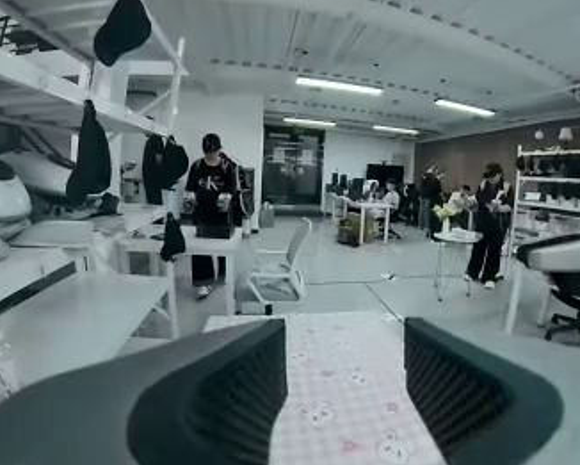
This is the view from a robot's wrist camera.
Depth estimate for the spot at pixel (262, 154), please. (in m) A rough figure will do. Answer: 4.79 m.
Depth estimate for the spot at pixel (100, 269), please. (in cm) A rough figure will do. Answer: 156 cm.
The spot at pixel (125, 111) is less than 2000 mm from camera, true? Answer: Yes.
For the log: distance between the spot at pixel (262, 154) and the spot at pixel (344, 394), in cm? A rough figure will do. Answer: 454 cm.
